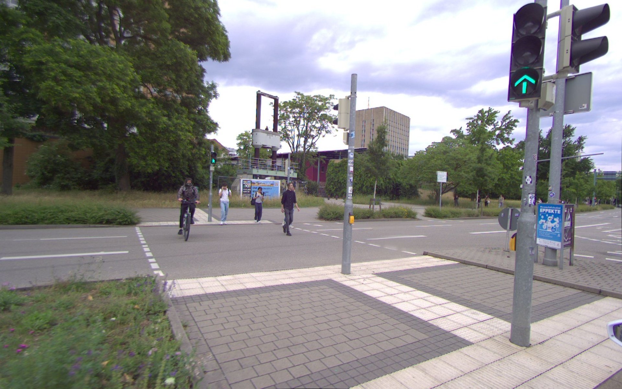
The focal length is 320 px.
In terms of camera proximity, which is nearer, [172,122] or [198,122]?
[172,122]

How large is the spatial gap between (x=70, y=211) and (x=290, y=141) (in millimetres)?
44263

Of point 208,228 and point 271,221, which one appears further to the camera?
point 271,221

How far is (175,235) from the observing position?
10659 millimetres

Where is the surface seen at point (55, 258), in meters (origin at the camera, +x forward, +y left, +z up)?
(6.67, 5.38, -1.24)

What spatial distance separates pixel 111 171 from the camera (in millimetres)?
28174

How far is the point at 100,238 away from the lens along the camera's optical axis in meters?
9.61

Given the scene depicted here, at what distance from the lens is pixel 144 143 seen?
19426mm

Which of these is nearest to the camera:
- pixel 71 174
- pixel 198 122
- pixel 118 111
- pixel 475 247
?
pixel 475 247

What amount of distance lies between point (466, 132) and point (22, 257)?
5652 centimetres

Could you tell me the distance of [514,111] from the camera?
10.0 feet

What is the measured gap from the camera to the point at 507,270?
6.23m

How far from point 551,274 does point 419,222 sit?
477 inches

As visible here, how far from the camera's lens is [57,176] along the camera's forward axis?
2559 cm

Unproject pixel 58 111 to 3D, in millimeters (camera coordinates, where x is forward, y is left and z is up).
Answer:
(16392, 13112, 4209)

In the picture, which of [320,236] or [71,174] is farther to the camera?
[71,174]

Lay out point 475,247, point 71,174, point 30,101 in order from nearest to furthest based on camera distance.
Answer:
1. point 475,247
2. point 30,101
3. point 71,174

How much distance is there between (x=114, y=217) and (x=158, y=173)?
1634 cm

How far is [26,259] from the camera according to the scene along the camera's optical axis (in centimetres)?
652

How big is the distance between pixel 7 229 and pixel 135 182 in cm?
1997

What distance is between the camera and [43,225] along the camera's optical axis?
11.5 metres

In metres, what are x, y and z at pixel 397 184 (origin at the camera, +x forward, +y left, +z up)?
(46.60, -12.29, 1.76)

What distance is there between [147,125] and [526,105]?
786 inches
